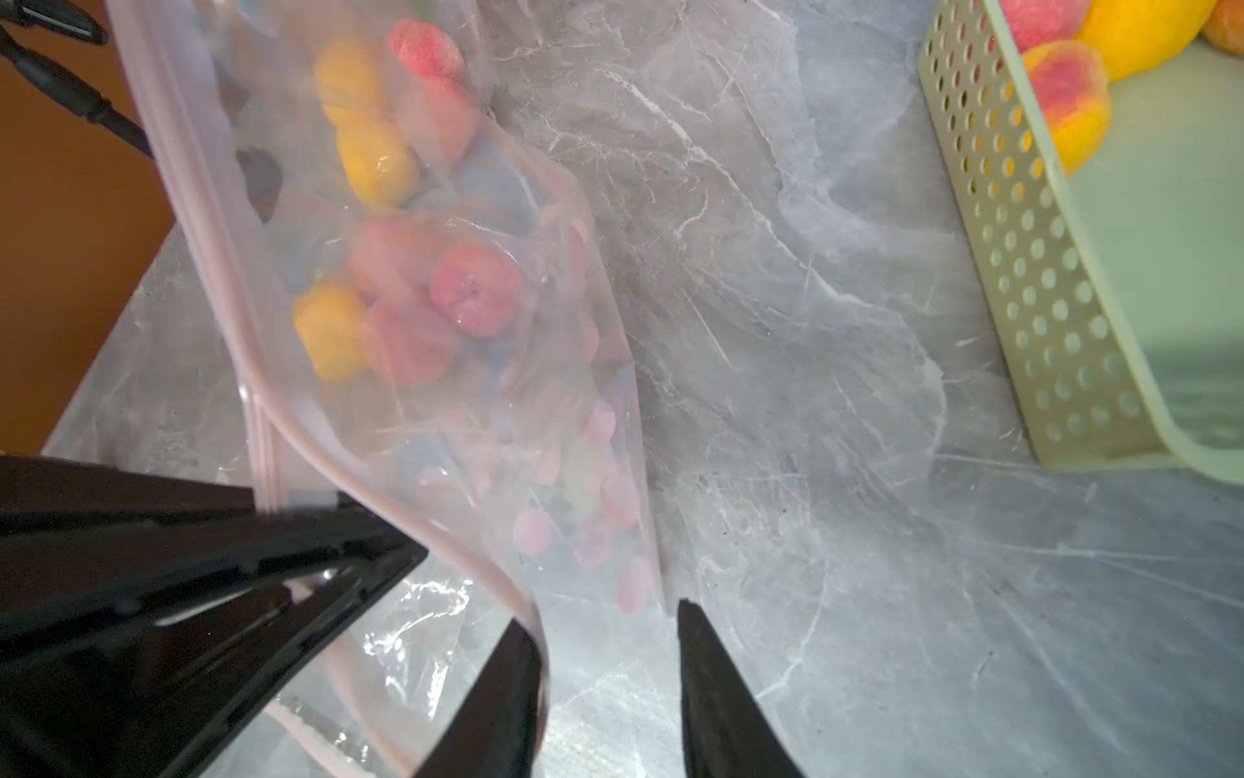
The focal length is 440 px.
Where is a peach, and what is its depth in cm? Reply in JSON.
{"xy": [1069, 76], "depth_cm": 21.6}
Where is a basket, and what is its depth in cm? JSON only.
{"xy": [1090, 271], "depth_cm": 17.1}
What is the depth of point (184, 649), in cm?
9.5
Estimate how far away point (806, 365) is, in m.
0.266
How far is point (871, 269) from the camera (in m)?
0.274
